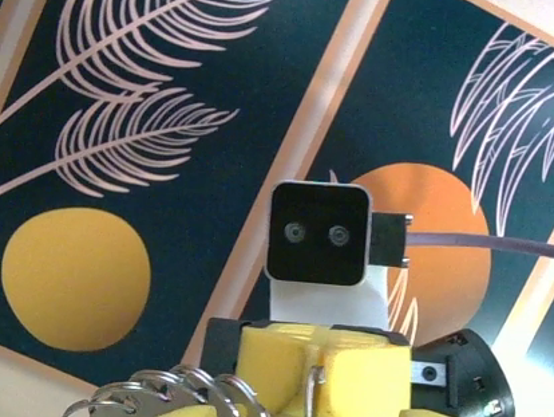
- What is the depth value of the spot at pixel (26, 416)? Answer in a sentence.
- The camera is 653 mm from the spot at pixel (26, 416).
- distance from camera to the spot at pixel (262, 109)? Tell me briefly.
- Somewhere near 629 mm.
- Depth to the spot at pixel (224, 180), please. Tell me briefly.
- Depth: 636 mm.
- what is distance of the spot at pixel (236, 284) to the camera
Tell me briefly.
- 646 mm.
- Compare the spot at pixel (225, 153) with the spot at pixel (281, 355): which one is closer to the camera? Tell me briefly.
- The spot at pixel (281, 355), by the look of it.
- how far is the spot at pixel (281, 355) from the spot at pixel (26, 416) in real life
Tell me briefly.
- ~643 mm
